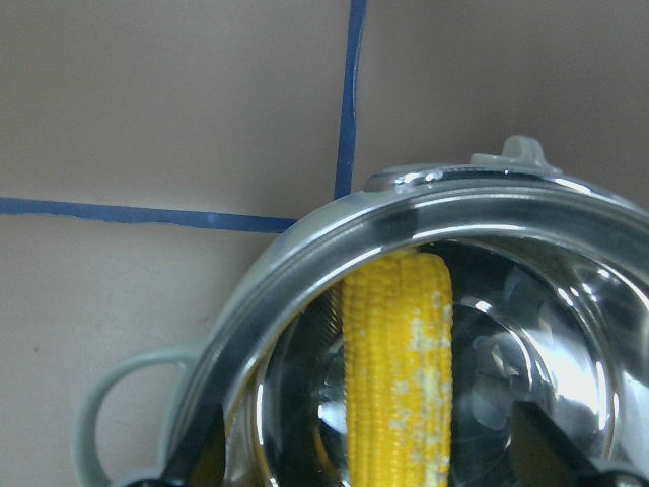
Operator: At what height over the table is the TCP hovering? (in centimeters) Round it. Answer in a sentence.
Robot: To bring its tips level with the table, the hand must descend 14cm.
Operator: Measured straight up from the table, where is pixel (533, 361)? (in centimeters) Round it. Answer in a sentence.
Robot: Measured up from the table, pixel (533, 361) is at 4cm.
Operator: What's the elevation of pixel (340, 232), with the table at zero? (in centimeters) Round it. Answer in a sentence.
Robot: Pixel (340, 232) is 13cm above the table.
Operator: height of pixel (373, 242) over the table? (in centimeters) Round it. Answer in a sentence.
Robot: Measured up from the table, pixel (373, 242) is at 13cm.
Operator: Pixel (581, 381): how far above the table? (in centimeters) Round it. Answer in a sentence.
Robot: Relative to the table, the height of pixel (581, 381) is 5cm.
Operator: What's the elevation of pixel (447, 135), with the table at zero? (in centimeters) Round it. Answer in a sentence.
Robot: Relative to the table, the height of pixel (447, 135) is 0cm.
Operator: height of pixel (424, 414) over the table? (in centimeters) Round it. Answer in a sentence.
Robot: Relative to the table, the height of pixel (424, 414) is 9cm.
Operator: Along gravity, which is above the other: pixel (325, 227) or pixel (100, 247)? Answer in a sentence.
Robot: The one that's higher is pixel (325, 227).
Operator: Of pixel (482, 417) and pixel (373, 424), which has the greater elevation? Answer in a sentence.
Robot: The one that's higher is pixel (373, 424).
